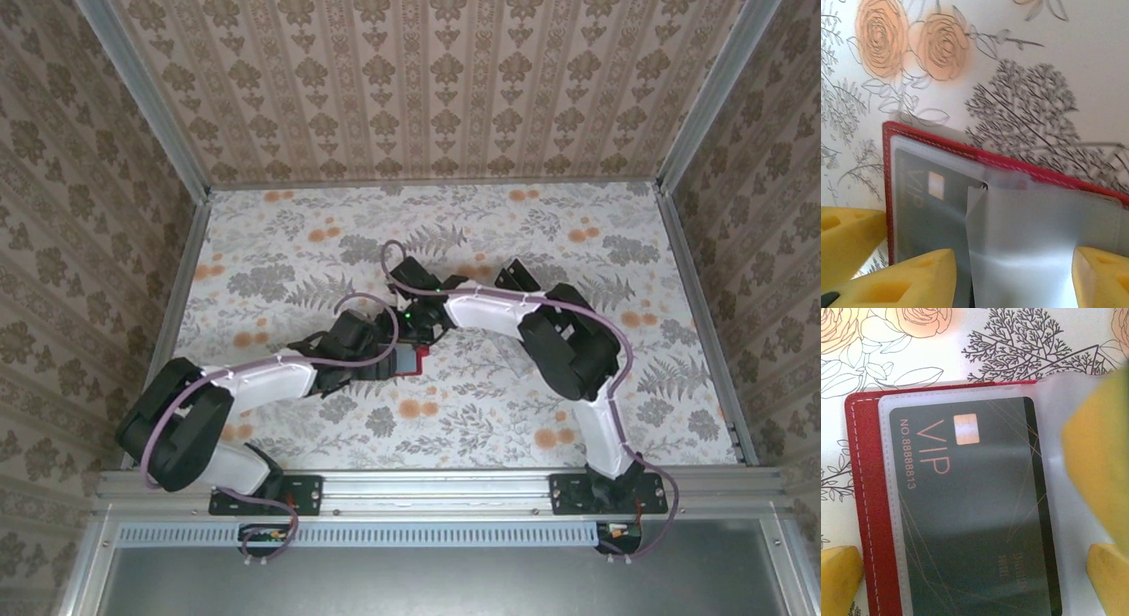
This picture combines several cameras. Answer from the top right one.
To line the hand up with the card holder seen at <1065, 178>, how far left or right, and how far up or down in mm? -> You'd go 18 mm right and 25 mm up.
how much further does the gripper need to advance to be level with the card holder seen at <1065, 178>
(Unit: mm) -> 12 mm.
